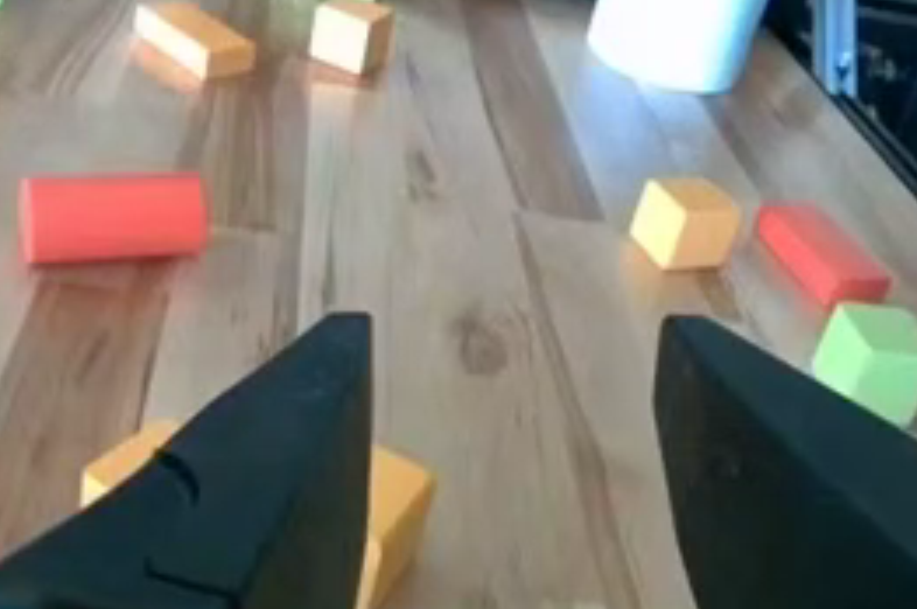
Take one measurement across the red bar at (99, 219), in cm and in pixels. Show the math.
Physical size ≈ 6.3 cm
Edge pixels: (21, 223), (206, 214)
Size in the image = √((206 − 21)² + (223 − 214)²) = 185 px
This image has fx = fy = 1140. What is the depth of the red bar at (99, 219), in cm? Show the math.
Depth = focal length × physical size ÷ size in the image = 1140 × 6.3 ÷ 185 = 38.8 cm
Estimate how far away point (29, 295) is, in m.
0.380
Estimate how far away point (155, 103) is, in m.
0.517
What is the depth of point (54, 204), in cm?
38.5
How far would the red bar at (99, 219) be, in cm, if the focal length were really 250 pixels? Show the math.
Depth = focal length × physical size ÷ size in the image = 250 × 6.3 ÷ 185 = 8.5 cm
